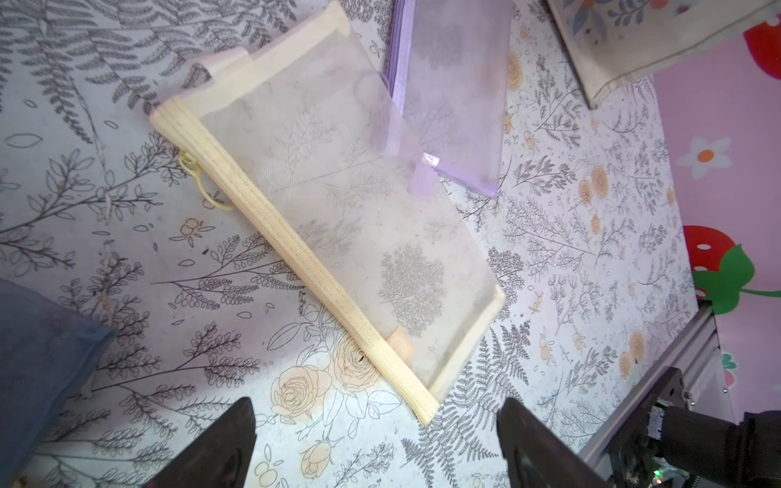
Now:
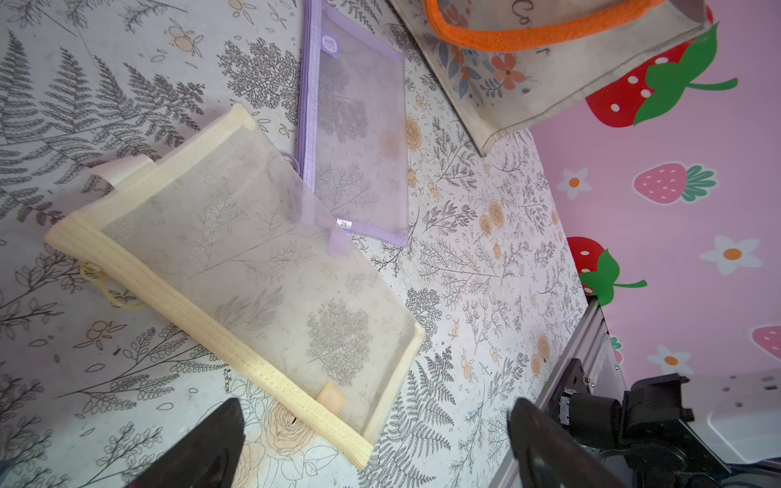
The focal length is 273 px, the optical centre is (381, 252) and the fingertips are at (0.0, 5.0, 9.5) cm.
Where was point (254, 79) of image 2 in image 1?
out of view
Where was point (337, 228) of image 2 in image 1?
[423, 163]
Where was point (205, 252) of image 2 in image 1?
[289, 168]
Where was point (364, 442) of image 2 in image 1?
[430, 397]
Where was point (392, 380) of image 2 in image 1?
[464, 342]
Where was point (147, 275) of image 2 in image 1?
[239, 175]
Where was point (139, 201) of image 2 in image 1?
[233, 97]
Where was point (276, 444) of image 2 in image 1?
[342, 378]
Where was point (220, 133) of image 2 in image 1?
[314, 34]
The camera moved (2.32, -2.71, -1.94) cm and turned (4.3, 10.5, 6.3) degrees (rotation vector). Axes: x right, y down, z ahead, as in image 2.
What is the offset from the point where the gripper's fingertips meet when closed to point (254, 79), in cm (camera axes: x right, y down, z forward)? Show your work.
Same point in image 1: out of view, so can't triangulate
Depth by eye: about 21.3 cm
Right of the camera: about -9.9 cm
Down from the camera: about -12.7 cm
From the fingertips = (right, down, depth) - fingertips = (-9.9, -12.7, 21.3) - (0.0, 5.0, 9.5) = (-9.9, -17.7, 11.8) cm
If I closed now, would that point be between the fingertips? no
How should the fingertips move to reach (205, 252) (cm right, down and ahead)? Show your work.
Same point in image 1: (289, 168)
Lens distortion: small, but non-square pixels can throw off triangulation
Depth by eye: about 17.2 cm
Right of the camera = (x - centre x) * depth / focal length = (205 - 381) * 17.2 / 273 = -11.1 cm
Down from the camera = (y - centre y) * depth / focal length = (252 - 252) * 17.2 / 273 = 0.0 cm
From the fingertips = (right, down, depth) - fingertips = (-11.1, 0.0, 17.2) - (0.0, 5.0, 9.5) = (-11.1, -5.0, 7.7) cm
If I closed now, would that point be between the fingertips? no
